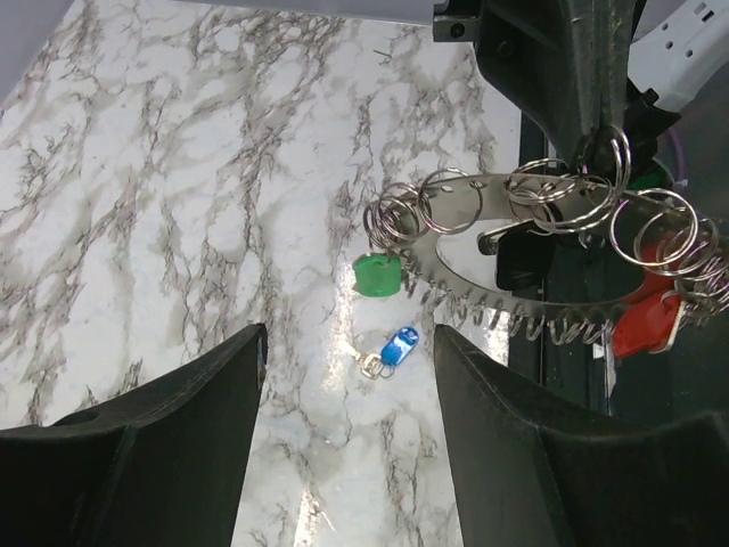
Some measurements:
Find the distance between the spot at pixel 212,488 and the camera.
Around 9.8 cm.

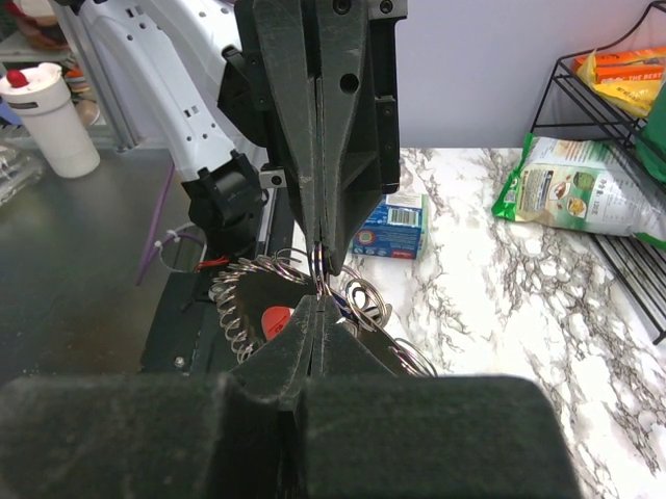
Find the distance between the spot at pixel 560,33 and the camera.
Around 63.3 cm.

